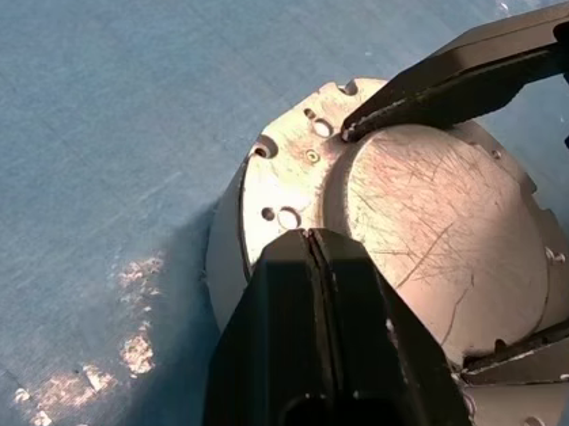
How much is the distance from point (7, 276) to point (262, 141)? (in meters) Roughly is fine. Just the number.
0.07
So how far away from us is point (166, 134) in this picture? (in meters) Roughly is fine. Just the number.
0.16
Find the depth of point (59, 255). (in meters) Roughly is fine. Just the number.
0.13
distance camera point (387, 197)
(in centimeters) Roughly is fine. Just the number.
12
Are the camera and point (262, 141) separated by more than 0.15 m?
nope
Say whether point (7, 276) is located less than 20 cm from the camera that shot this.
yep
